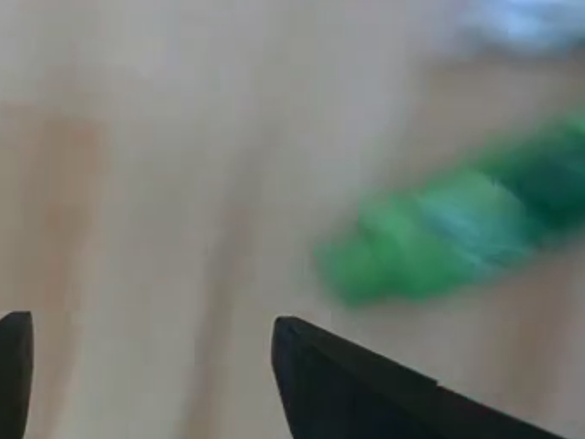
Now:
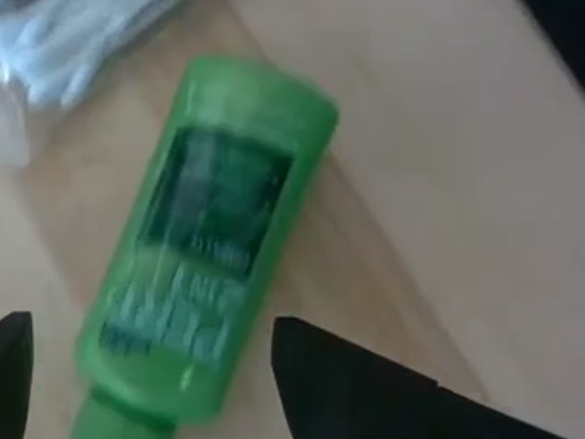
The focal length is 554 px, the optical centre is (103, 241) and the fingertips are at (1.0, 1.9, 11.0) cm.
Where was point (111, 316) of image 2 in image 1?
[432, 209]
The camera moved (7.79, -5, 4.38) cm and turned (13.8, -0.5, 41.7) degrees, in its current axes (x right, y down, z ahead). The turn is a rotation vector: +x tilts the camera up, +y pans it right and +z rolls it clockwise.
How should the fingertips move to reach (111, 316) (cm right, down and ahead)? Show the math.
Match in image 1: (432, 209)
Lens distortion: small
With the camera's turn undone = (432, 209) rotated by (-13.8, 0.5, -41.7) degrees = (371, 124)
Shift in x = 371 - 111 = 260 px
Pixels from centre = 371 - 103 = 268 px
Depth = (focal length * move right - pixels from centre * move ahead) / shift = (554 * 7.79 - 268 * 4.38) / 260 = (4315.66 - 1173.84) / 260 = 3141.82 / 260 = 12.1 cm
Right of the camera = (x - centre x) * depth / focal length = (111 - 103) * 12.1 / 554 = 0.2 cm
Down from the camera = (y - centre y) * depth / focal length = (316 - 241) * 12.1 / 554 = 1.6 cm
Offset = (right, down, depth) - fingertips = (0.2, 1.6, 12.1) - (1.0, 1.9, 11.0) = (-0.8, -0.3, 1.1) cm
Would the fingertips close on that exact spot? maybe
